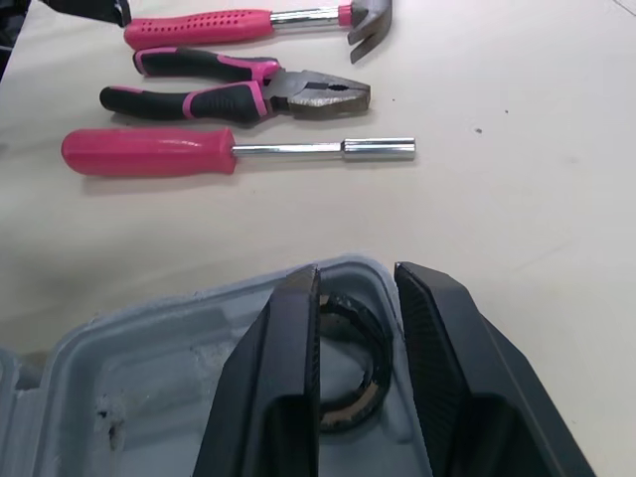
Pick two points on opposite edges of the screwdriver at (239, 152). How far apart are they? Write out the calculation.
Actual span ≈ 17.3 cm
Edge pixels: (62, 152), (414, 152)
Apparent span = 414 - 62 = 352 px
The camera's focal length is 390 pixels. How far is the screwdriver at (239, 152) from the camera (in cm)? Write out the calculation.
Depth = focal length × actual span / apparent span = 390 × 17.3 / 352 = 19.2 cm
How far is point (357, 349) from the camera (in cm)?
13.1
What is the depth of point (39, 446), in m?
0.12
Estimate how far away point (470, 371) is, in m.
0.06
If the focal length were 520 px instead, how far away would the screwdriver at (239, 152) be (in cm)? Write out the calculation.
Depth = focal length × actual span / apparent span = 520 × 17.3 / 352 = 25.6 cm
